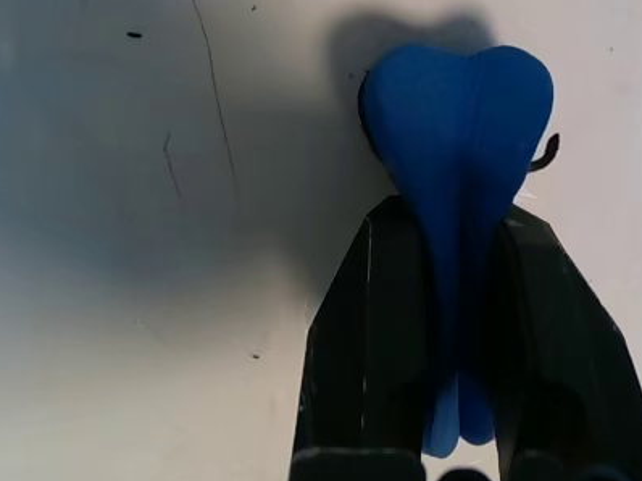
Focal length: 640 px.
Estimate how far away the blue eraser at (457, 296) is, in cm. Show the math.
True size ≈ 6.8 cm
Endpoints: (457, 52), (457, 441)
Size in pixels = 441 − 52 = 389 px
Depth = focal length × true size / size in pixels = 640 × 6.8 / 389 = 11.2 cm
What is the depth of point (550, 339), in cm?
8.3
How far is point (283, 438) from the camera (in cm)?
13.3
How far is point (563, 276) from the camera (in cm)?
9.4
